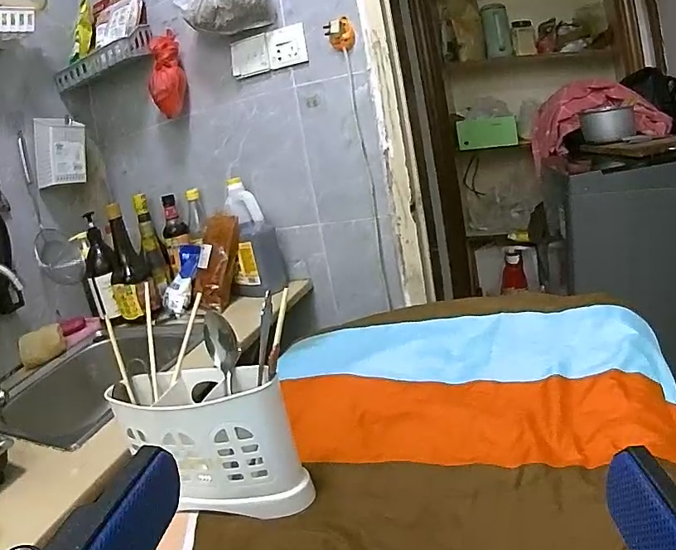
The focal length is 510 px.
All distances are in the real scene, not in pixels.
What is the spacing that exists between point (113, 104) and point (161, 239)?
0.38 m

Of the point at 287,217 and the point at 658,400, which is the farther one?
the point at 287,217

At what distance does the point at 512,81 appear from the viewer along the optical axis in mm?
2048

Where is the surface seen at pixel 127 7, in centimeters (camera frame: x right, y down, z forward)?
(-50.3, -62.4, 100.4)

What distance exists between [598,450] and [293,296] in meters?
0.73

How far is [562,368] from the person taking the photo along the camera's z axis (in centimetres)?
55.2

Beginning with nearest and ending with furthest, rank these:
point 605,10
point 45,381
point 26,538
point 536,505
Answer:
1. point 536,505
2. point 26,538
3. point 45,381
4. point 605,10

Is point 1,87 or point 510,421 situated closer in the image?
point 510,421

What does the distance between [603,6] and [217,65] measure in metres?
1.76

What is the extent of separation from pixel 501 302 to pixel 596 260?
2.230ft

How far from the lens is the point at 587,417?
0.46 m

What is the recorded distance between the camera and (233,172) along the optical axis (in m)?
1.11

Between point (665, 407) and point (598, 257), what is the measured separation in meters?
0.87

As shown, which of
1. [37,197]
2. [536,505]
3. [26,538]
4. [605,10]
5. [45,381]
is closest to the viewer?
[536,505]

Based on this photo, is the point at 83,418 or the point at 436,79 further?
the point at 436,79

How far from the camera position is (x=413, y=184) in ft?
3.36

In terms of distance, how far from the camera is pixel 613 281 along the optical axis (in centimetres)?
124.0

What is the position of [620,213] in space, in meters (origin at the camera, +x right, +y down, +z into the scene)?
(0.732, -0.170, 1.183)

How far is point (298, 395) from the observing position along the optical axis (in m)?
0.62

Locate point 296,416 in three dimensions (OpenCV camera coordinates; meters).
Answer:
(-0.049, 0.163, 0.579)

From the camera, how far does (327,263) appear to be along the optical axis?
110.6cm

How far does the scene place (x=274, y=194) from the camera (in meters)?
1.09

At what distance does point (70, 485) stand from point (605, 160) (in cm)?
143.0
